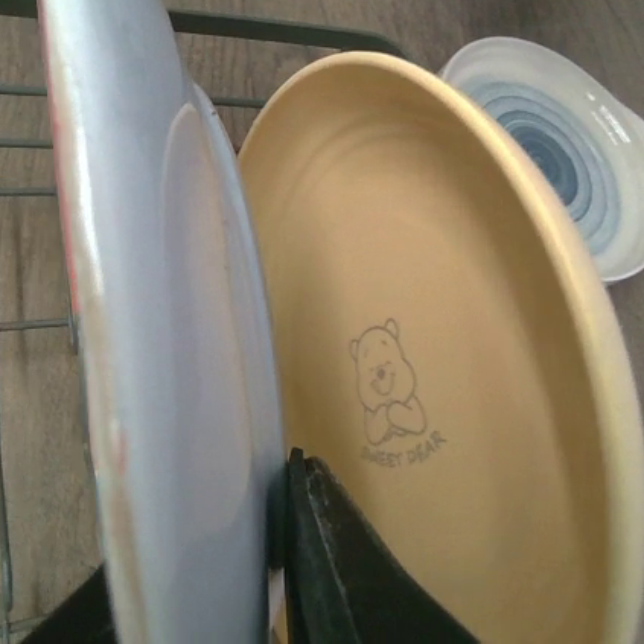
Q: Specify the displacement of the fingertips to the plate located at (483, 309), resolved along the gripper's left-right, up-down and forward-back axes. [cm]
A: 6 cm right, 0 cm up, 6 cm forward
